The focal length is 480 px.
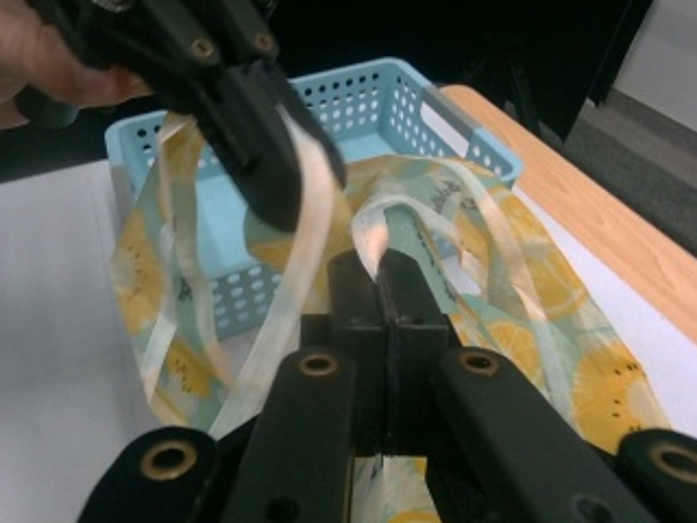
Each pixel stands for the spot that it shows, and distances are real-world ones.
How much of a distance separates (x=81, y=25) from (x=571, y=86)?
1448mm

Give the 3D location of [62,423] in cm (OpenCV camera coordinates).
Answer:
(-19.6, 11.1, 31.4)

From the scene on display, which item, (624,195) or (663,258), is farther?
(624,195)

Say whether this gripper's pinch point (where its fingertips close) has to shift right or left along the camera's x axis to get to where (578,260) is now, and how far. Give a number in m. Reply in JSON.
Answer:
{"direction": "right", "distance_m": 0.195}

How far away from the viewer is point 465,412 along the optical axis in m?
0.062

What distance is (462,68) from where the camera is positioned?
1.409m

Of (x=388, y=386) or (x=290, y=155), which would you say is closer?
(x=388, y=386)

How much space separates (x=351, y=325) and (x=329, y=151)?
0.050m

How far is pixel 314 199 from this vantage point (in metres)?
0.097

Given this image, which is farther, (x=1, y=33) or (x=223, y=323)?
(x=223, y=323)

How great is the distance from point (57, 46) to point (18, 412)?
30.3cm

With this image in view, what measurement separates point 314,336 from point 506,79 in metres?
1.571

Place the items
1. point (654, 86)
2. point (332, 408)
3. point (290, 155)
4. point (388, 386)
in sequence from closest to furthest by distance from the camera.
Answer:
point (332, 408) < point (388, 386) < point (290, 155) < point (654, 86)

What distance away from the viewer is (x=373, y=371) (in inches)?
3.18

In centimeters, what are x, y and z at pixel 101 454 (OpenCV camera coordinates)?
(-16.2, 12.7, 30.2)

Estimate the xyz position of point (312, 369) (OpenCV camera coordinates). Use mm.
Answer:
(-5, 16, 71)

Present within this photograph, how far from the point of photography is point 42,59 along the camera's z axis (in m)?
0.119

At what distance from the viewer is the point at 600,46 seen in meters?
1.202

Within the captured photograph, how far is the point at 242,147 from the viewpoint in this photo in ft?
0.388

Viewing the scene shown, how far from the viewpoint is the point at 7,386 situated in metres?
0.330

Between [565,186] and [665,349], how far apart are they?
0.214m

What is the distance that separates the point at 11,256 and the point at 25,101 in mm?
309

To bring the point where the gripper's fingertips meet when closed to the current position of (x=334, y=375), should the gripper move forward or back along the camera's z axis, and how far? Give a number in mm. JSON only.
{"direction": "back", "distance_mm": 45}

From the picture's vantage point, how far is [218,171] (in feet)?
1.567

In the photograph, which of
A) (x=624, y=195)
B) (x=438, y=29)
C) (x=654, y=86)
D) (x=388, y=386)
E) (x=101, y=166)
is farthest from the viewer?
(x=654, y=86)

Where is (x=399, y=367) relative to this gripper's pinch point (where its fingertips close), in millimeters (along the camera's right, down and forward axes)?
(5, 11, -34)

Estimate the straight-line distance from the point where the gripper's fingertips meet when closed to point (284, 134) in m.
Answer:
0.042
